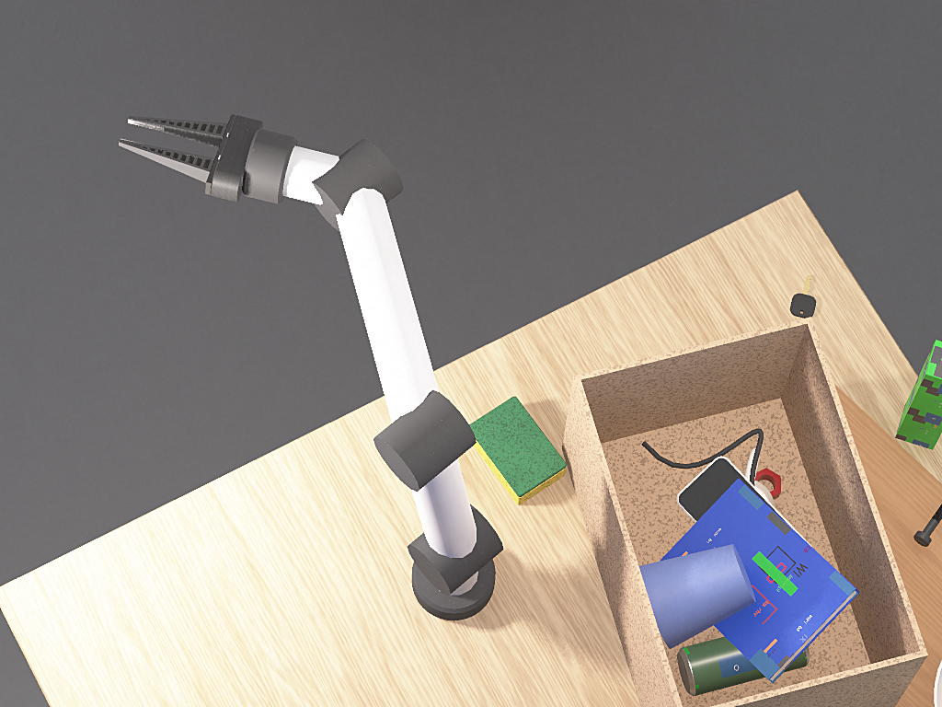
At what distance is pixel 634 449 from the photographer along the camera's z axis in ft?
10.22

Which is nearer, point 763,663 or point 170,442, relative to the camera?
point 763,663

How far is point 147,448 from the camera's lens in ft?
13.20

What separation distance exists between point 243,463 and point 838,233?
37.38 inches

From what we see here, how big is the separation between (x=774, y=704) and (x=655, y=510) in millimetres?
336

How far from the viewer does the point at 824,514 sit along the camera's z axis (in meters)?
3.07

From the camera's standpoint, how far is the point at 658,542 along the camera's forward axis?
10.090 feet

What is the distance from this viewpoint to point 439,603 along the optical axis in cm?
301.0

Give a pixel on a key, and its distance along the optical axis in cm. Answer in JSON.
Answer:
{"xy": [803, 302], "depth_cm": 318.7}

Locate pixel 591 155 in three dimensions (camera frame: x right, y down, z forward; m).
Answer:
(0.180, -0.298, 4.215)

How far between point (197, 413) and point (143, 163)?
16.14 inches

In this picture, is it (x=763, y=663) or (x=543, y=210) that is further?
(x=543, y=210)

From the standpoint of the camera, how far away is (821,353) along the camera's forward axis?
2930 millimetres

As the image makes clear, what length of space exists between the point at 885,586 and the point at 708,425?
33.1cm

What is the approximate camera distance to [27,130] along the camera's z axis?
13.801ft

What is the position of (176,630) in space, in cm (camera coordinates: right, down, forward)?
(-31.8, 29.8, 302.8)

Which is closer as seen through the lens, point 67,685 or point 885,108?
point 67,685

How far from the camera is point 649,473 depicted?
310.5 centimetres
